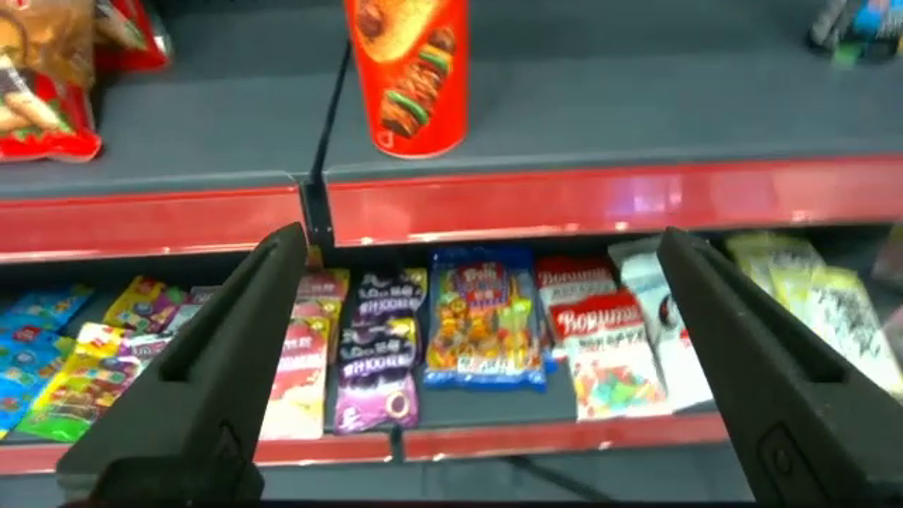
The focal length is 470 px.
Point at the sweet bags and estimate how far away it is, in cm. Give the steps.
Pixel: (480, 318)
Edges: (431, 318), (538, 318)
Span in pixels = 538 - 431 = 107 px
Physical span ≈ 15.0 cm
Distance from the camera = focal length * physical span / span in pixels = 470 * 15.0 / 107 = 65.9 cm
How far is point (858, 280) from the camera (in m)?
0.70
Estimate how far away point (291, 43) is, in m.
0.42
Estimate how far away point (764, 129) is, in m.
0.30
